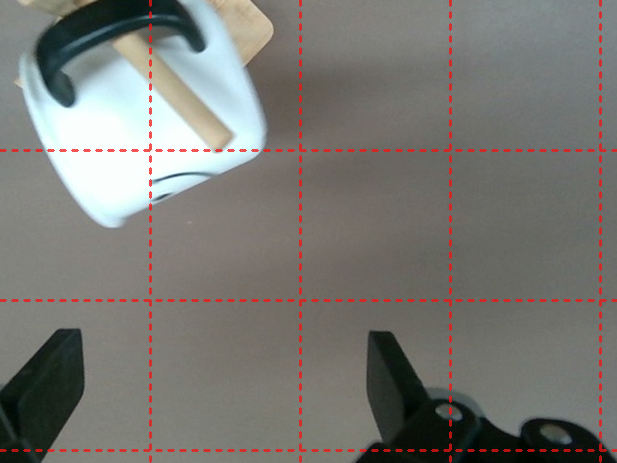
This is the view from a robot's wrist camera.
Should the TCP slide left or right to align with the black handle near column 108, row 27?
Left.
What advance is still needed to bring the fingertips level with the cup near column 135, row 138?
Roughly 2 in.
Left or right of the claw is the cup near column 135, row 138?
Left.
